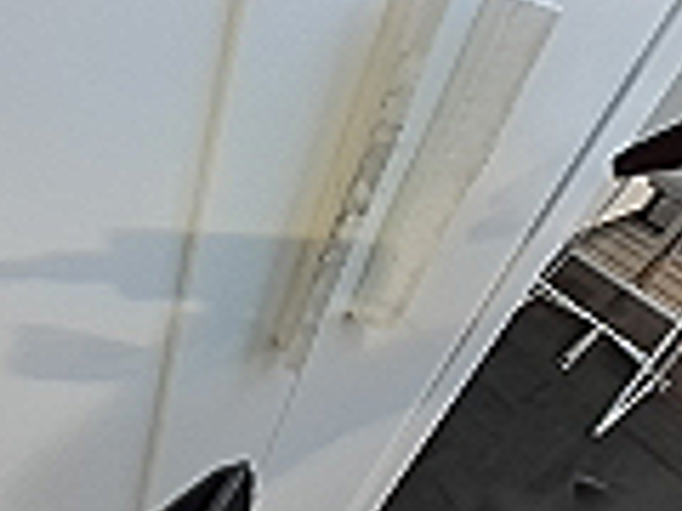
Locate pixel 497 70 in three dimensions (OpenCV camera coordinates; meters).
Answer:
(0.076, -0.090, 0.255)

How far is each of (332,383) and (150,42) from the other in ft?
1.075

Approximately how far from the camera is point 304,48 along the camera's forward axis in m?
0.192

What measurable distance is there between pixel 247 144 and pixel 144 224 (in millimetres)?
51

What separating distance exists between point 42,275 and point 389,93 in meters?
0.150

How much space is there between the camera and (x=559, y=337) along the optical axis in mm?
2019

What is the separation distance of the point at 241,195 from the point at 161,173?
1.63 inches

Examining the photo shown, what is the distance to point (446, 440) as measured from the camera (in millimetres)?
1449

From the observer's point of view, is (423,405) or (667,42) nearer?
(667,42)

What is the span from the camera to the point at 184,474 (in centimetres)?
36.0

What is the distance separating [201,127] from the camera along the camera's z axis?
183mm

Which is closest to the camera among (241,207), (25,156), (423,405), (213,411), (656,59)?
(25,156)

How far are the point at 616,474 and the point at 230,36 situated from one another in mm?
1758

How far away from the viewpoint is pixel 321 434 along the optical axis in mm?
490

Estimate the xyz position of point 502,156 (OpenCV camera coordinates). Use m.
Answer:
(0.116, -0.071, 0.375)

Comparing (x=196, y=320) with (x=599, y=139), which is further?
(x=599, y=139)

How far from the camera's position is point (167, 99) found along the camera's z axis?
0.168m

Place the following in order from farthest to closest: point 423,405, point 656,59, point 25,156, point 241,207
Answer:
point 423,405 > point 656,59 > point 241,207 > point 25,156

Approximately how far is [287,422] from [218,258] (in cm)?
22.8

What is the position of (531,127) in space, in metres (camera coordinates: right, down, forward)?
(0.136, -0.092, 0.377)

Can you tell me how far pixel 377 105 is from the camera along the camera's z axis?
22.4cm

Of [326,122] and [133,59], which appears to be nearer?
[133,59]

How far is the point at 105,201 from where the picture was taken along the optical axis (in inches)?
6.91
